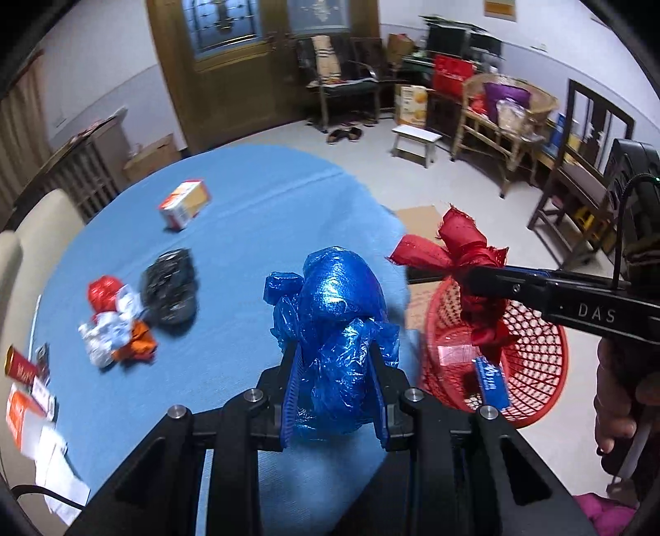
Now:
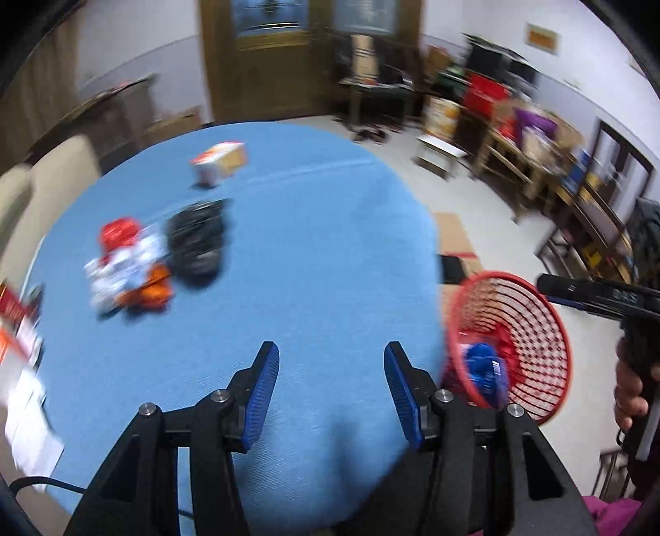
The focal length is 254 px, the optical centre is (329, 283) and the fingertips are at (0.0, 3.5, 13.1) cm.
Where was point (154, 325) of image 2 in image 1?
[145, 375]
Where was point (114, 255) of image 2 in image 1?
[99, 318]
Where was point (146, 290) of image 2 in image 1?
[134, 344]
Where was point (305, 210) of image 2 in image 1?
[269, 239]
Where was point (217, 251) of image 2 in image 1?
[186, 300]
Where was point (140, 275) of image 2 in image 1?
[125, 332]
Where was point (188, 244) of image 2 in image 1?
[161, 298]
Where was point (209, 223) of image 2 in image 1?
[175, 276]
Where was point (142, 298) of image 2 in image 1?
[132, 351]
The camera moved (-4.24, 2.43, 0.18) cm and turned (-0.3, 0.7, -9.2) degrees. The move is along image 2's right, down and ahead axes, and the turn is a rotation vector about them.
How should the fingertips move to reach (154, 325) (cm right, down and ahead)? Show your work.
In image 1: (145, 375)
Lens distortion: too large to triangulate
Estimated depth ≈ 22.0 cm
Right of the camera ≈ -18.6 cm
Down from the camera ≈ 4.5 cm
Offset = (right, down, depth) − fingertips = (-18.6, 4.5, 22.0) − (0.0, 3.5, 13.1) = (-18.6, 1.0, 8.9) cm
Between the fingers? no
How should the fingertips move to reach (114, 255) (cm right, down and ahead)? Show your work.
In image 1: (99, 318)
Lens distortion: too large to triangulate
Estimated depth ≈ 18.5 cm
Right of the camera ≈ -21.6 cm
Down from the camera ≈ -2.9 cm
Offset = (right, down, depth) − fingertips = (-21.6, -2.9, 18.5) − (0.0, 3.5, 13.1) = (-21.6, -6.4, 5.4) cm
Between the fingers? no
